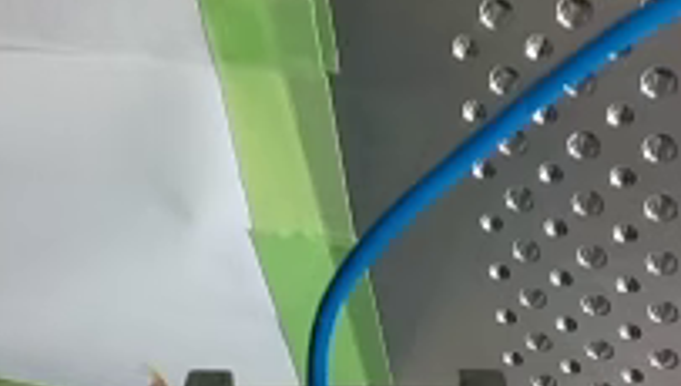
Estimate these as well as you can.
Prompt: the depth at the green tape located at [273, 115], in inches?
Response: ~12.6 in.

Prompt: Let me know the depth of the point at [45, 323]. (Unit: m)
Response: ~0.461 m.

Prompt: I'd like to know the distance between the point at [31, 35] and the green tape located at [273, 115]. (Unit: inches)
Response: ~3.7 in.

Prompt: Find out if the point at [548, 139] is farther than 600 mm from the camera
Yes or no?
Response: No.

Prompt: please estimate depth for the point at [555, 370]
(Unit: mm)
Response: ~342 mm.

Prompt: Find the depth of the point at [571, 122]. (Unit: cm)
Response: ~28.0 cm.

